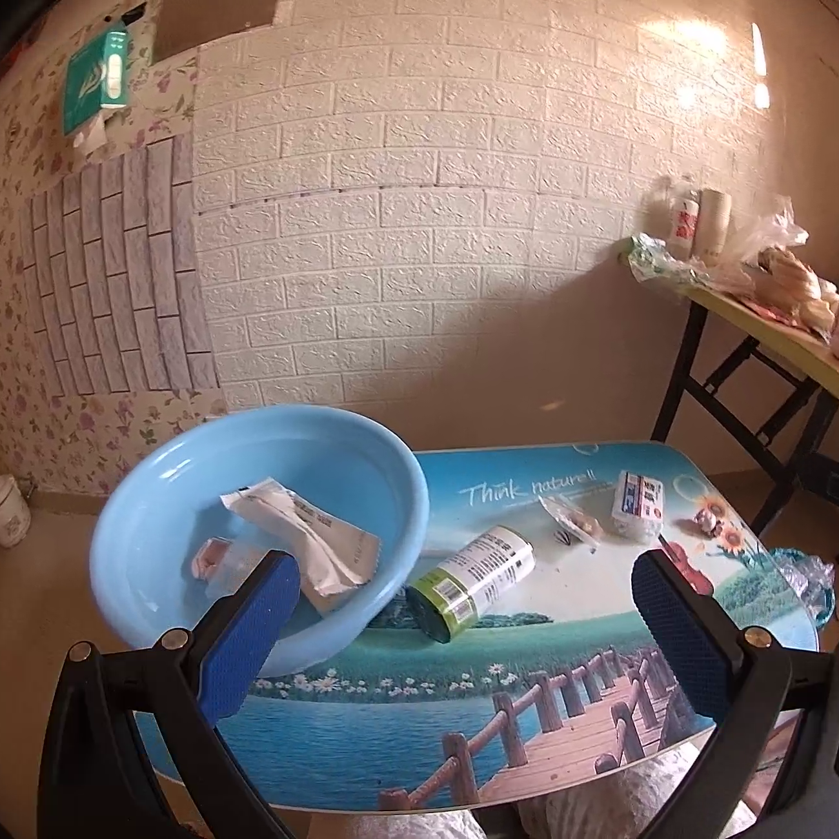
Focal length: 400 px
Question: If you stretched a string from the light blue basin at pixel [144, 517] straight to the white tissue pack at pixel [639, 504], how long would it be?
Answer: Looks like 43.8 cm.

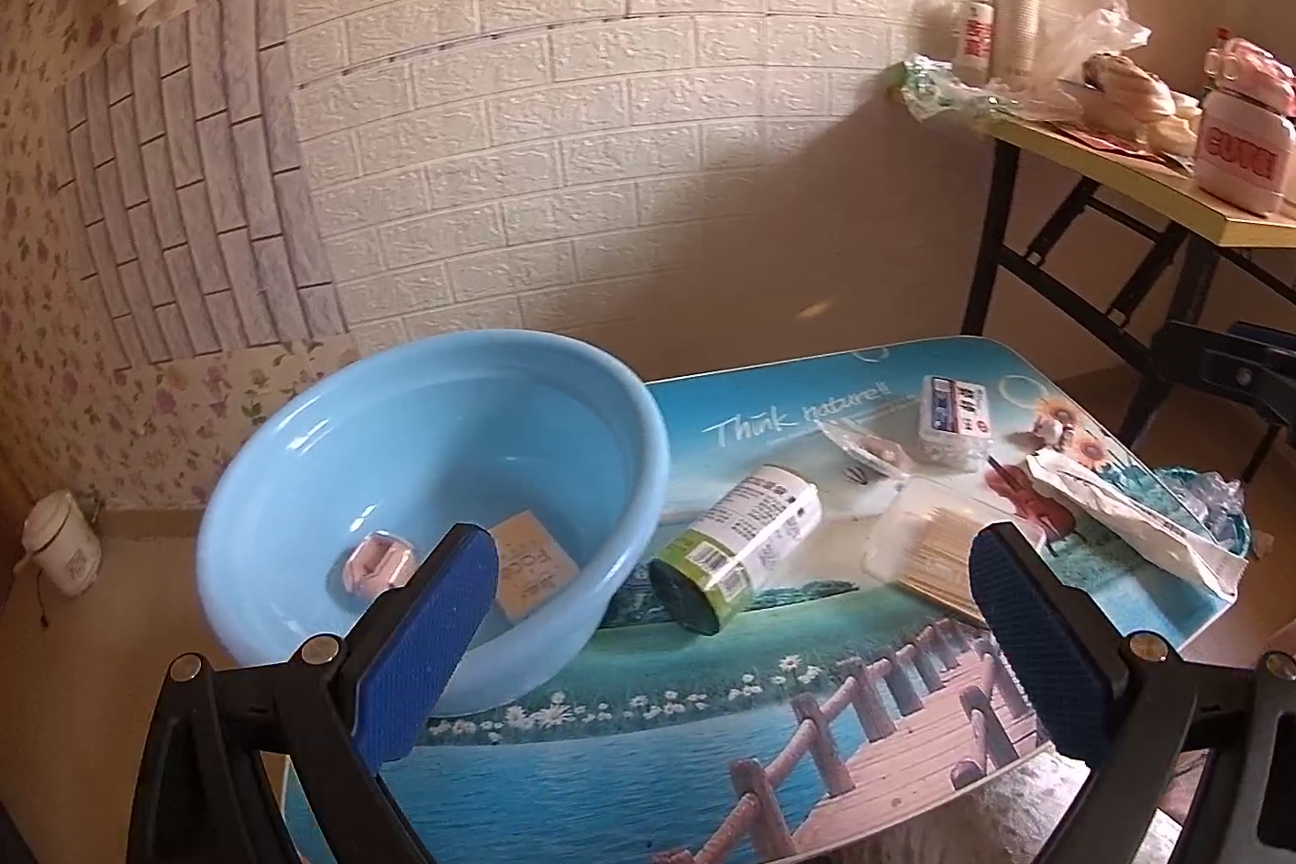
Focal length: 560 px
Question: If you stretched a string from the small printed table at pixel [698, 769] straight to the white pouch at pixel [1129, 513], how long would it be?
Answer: Looks like 29.1 cm.

